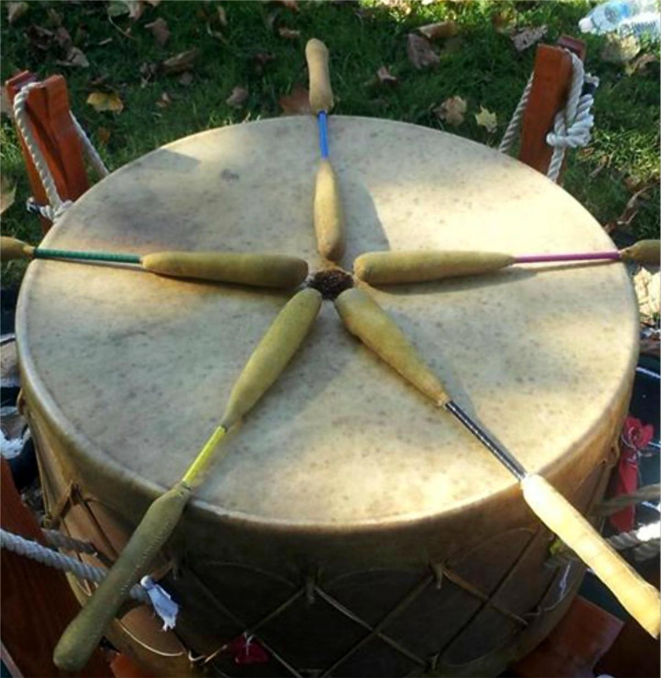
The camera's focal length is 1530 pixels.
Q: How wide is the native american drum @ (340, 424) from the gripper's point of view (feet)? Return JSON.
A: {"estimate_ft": 2.1}
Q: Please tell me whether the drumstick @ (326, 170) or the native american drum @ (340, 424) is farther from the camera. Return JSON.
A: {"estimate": "drumstick"}
